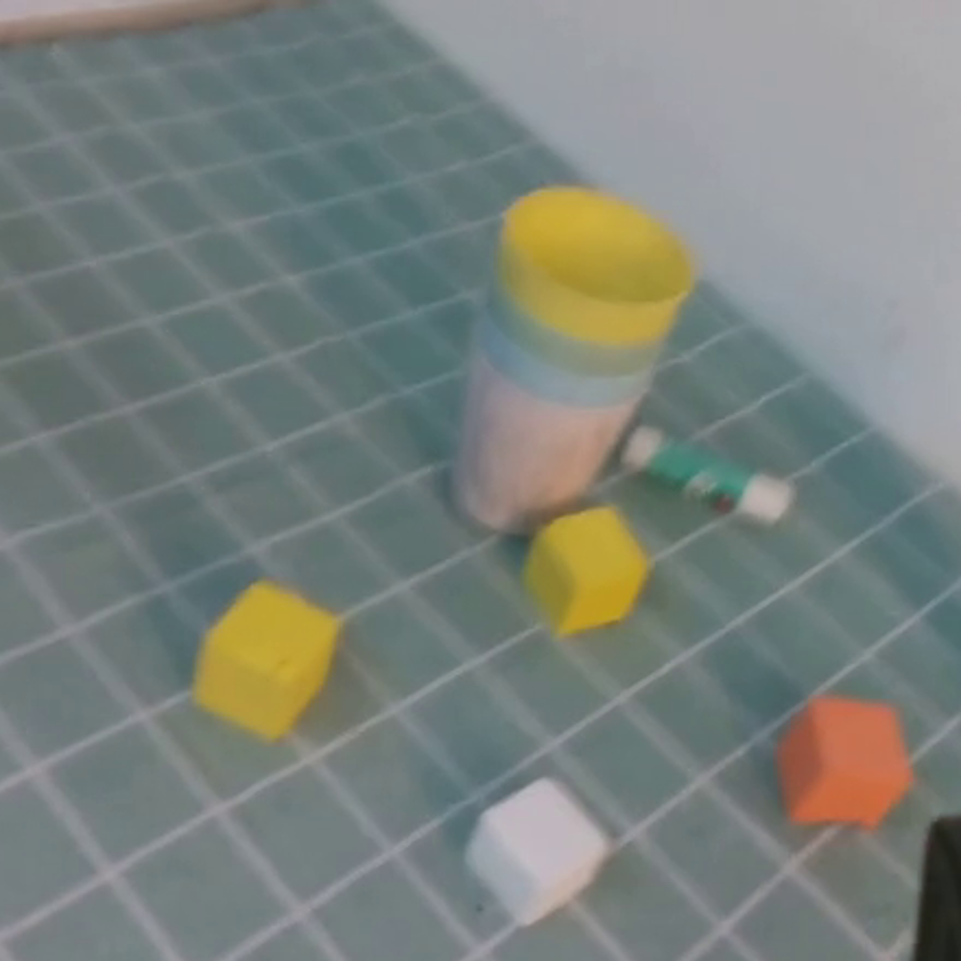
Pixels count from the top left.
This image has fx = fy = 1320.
Can the hand, opened 10 centimetres, get around the orange block?
[a] Yes
[b] No
a

